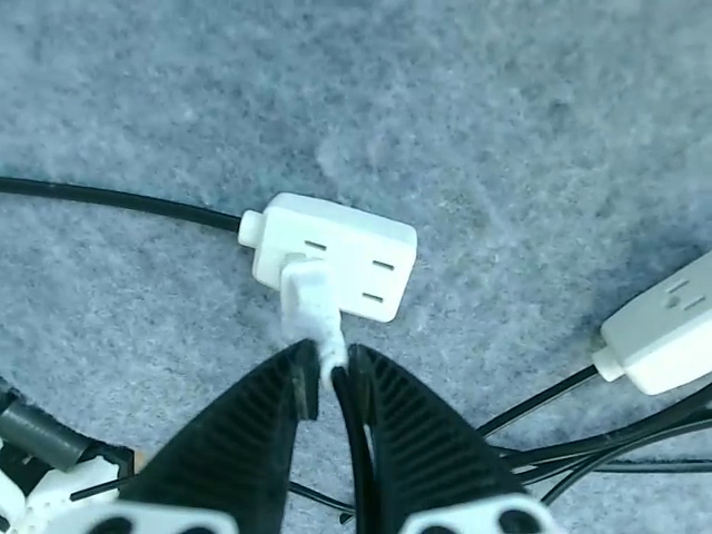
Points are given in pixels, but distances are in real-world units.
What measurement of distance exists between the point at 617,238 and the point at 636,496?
118mm

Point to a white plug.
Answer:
(308, 299)

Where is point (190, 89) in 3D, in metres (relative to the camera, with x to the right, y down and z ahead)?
(-0.055, -0.055, 0.155)

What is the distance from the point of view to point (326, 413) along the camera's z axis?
201mm

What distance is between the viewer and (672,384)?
0.542 feet

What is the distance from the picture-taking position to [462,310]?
0.18 m

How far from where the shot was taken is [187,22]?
14.9 cm

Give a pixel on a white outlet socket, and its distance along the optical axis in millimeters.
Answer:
(333, 254), 160 millimeters

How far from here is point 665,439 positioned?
7.85 inches

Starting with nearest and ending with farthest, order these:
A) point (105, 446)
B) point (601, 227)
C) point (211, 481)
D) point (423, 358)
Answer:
point (211, 481) < point (601, 227) < point (423, 358) < point (105, 446)

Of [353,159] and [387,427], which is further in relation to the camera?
[353,159]

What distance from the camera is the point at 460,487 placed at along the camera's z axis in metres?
0.08

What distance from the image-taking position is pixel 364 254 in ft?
0.52

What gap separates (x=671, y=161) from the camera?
162mm

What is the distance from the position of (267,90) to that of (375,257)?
0.06 metres

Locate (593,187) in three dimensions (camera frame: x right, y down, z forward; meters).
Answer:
(0.074, -0.026, 0.166)

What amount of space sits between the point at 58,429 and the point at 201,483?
0.16 meters

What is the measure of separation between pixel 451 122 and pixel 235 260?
0.09 meters

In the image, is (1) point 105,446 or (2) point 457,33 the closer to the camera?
(2) point 457,33
